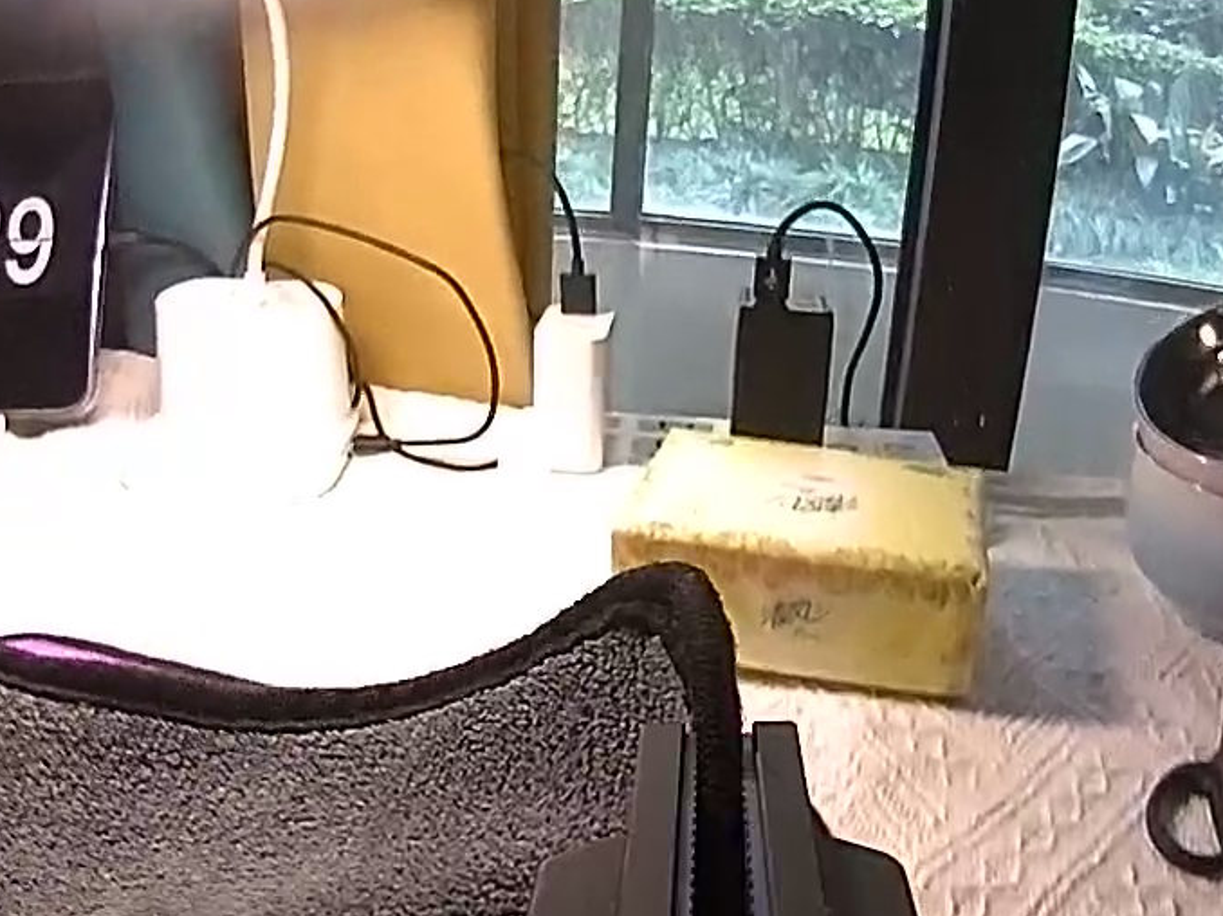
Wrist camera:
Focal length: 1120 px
How much is the width of the yellow tissue pack @ <839, 561>? I need it in millimeters. around 117 mm
